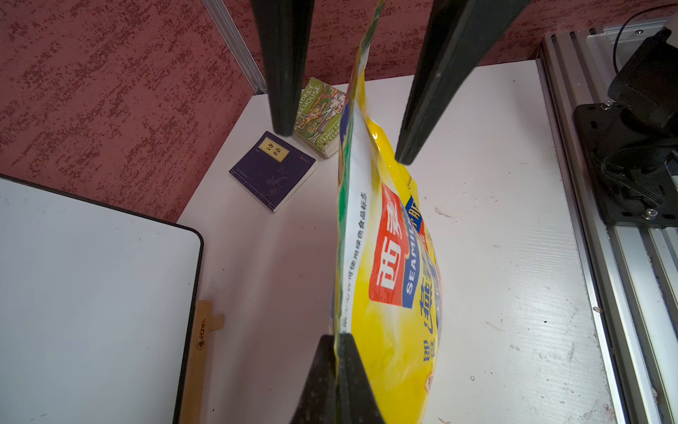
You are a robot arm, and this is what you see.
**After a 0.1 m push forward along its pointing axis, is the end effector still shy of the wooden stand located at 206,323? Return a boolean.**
True

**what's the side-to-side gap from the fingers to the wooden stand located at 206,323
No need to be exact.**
18 cm left

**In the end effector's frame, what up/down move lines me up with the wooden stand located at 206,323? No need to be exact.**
20 cm down

